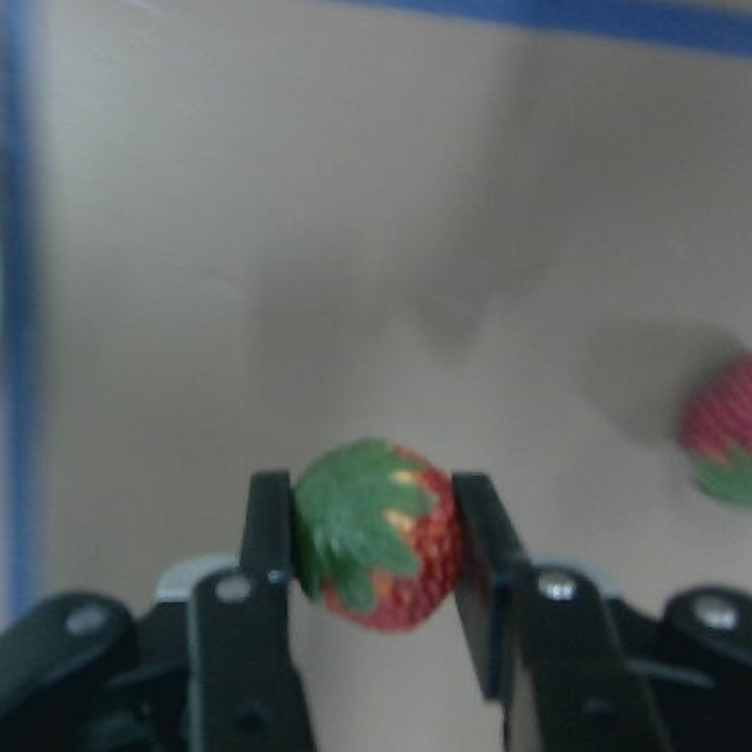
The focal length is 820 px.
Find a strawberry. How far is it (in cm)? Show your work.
Pixel: (379, 539)
Opposite edges: (376, 439), (381, 629)
Apparent span = sqrt((381 - 376)**2 + (629 - 439)**2) = 190 px
Actual span ~ 3.3 cm
Distance from the camera = focal length * actual span / apparent span = 820 * 3.3 / 190 = 14.2 cm
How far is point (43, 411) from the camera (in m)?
0.21
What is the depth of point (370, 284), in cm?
20.7
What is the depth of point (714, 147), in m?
0.20
